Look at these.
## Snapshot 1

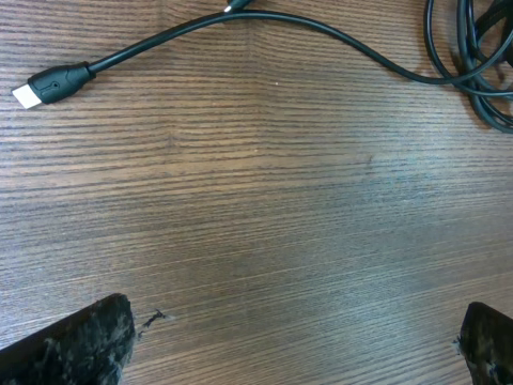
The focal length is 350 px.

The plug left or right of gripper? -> left
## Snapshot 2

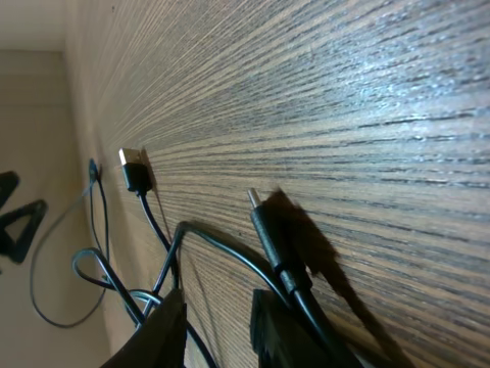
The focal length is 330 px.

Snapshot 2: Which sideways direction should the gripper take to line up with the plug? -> left
